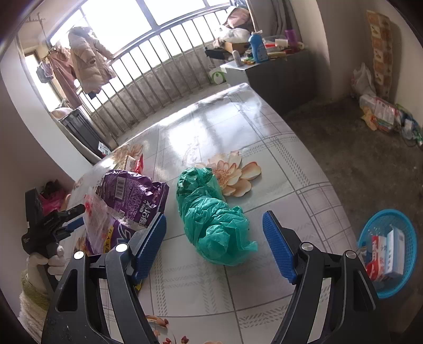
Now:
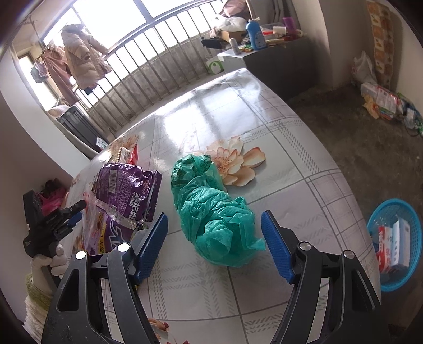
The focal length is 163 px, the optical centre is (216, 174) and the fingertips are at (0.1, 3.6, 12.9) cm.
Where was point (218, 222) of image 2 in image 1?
[217, 226]
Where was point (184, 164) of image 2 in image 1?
[189, 176]
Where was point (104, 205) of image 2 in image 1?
[110, 209]
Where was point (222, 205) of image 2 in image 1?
[221, 212]
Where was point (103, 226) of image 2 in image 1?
[109, 229]
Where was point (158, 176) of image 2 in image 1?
[166, 187]
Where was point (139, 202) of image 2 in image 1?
[150, 209]
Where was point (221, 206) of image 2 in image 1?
[220, 213]
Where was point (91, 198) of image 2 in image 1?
[96, 202]
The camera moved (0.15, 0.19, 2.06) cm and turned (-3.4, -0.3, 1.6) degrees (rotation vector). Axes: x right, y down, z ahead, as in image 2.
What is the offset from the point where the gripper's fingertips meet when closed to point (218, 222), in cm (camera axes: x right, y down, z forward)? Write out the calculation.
Same point in image 1: (217, 226)
Lens distortion: small
Without the rotation = (217, 226) rotated by (3.4, 0.3, -1.6) degrees = (219, 215)
Parallax in y = 215 - 222 = -7 px, too small to triangulate
Depth ~ 10.3 cm
Right of the camera = (x - centre x) * depth / focal length = (218 - 216) * 10.3 / 163 = 0.1 cm
Down from the camera = (y - centre y) * depth / focal length = (222 - 174) * 10.3 / 163 = 3.0 cm
Offset = (right, down, depth) - fingertips = (0.1, 3.0, 10.3) - (0.1, 3.6, 12.9) = (0.0, -0.6, -2.6) cm
If I closed now, would that point be between the fingertips? maybe
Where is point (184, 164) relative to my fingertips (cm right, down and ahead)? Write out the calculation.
Same point in image 1: (189, 176)
Lens distortion: small
Without the rotation = (189, 176) rotated by (3.4, 0.3, -1.6) degrees = (190, 167)
Parallax in x = 190 - 184 = 6 px, too small to triangulate
Depth ~ 14.6 cm
Right of the camera = (x - centre x) * depth / focal length = (184 - 216) * 14.6 / 163 = -2.9 cm
Down from the camera = (y - centre y) * depth / focal length = (164 - 174) * 14.6 / 163 = -0.9 cm
Offset = (right, down, depth) - fingertips = (-2.9, -0.9, 14.6) - (0.1, 3.6, 12.9) = (-3.0, -4.5, 1.7) cm
If I closed now, would that point be between the fingertips? no
